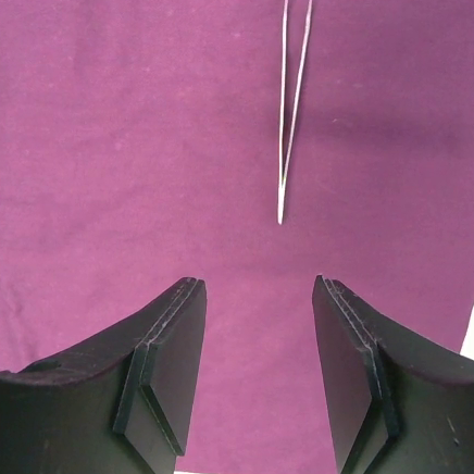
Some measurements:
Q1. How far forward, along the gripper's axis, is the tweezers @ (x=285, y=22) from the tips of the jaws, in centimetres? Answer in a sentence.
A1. Depth-wise, along the approach, the tweezers @ (x=285, y=22) lies in front of the fingers by 12.4 cm.

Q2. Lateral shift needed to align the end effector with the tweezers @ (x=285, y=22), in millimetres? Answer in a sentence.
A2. Measured sideways from the fingers, the position of the tweezers @ (x=285, y=22) is 15 mm right.

